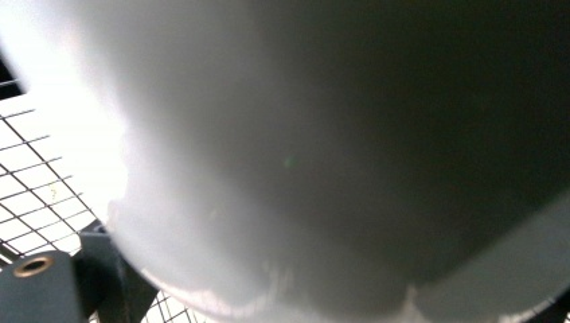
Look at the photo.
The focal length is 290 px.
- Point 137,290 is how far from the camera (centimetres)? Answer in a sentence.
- Seen from the camera, point 137,290 lies at a depth of 7.4 cm.
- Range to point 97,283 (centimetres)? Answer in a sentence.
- Along the camera's viewing axis, point 97,283 is 6.9 cm out.
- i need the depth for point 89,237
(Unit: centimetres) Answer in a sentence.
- Point 89,237 has a depth from the camera of 6.9 cm.
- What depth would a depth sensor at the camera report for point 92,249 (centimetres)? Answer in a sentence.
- Point 92,249 is at a depth of 6.9 cm.
